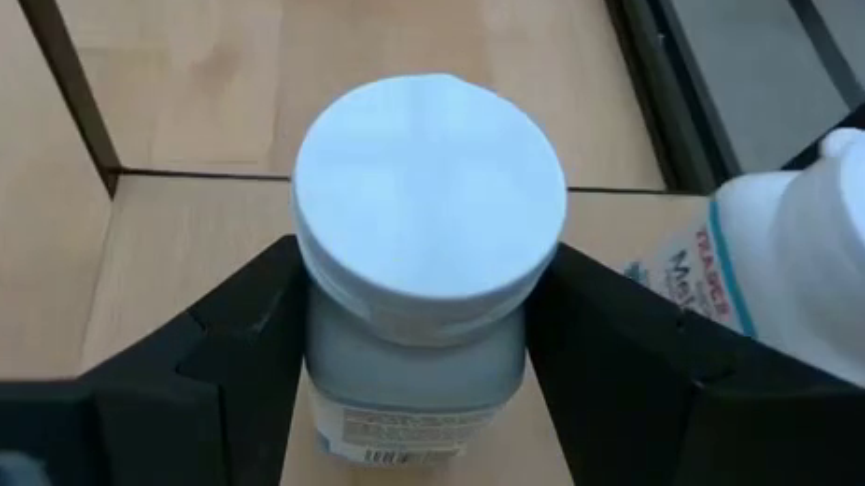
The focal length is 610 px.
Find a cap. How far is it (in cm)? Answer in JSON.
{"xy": [428, 174], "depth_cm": 8.3}
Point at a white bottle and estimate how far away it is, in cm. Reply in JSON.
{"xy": [806, 262], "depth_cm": 9.6}
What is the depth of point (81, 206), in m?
0.221
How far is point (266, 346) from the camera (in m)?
0.074
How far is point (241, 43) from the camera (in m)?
0.270
